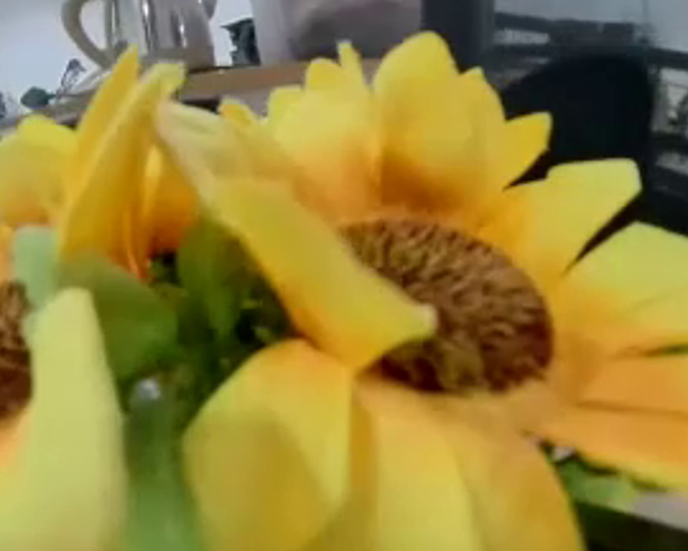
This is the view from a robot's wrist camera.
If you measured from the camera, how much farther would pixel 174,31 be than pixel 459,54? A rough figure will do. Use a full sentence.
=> Relative to pixel 459,54, pixel 174,31 is further back by 7 inches.
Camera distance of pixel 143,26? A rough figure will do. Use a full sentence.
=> From the lens, pixel 143,26 is about 18 inches away.
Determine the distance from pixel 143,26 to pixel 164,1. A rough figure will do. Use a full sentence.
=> The actual distance between pixel 143,26 and pixel 164,1 is close to 2 inches.
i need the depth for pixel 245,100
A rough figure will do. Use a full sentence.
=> The camera sees pixel 245,100 at a depth of 18 inches.
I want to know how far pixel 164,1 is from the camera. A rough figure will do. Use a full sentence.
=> The camera is separated from pixel 164,1 by 18 inches.
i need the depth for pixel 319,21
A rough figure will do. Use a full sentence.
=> Looking through the camera, pixel 319,21 is about 18 inches away.
